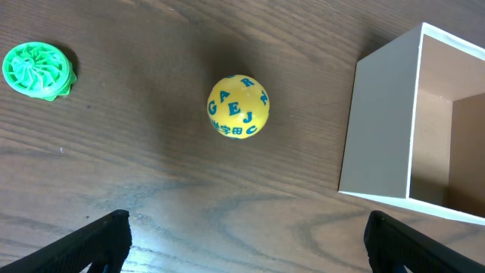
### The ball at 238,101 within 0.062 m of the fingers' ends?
Nope

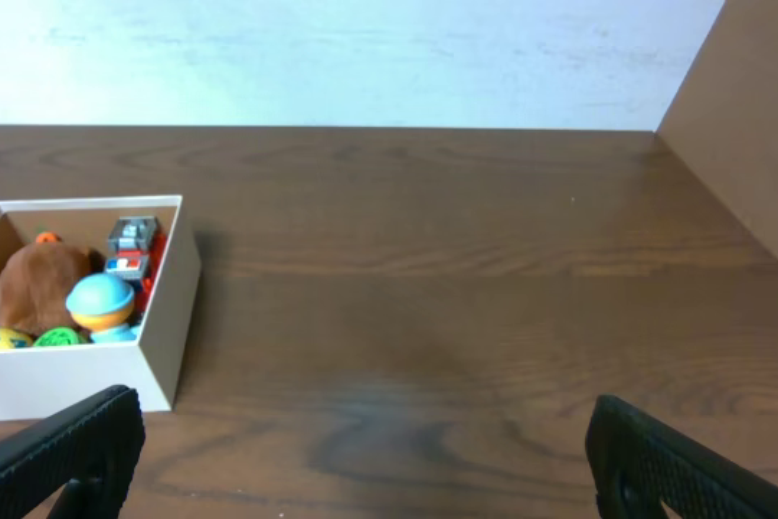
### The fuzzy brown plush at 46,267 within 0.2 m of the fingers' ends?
Nope

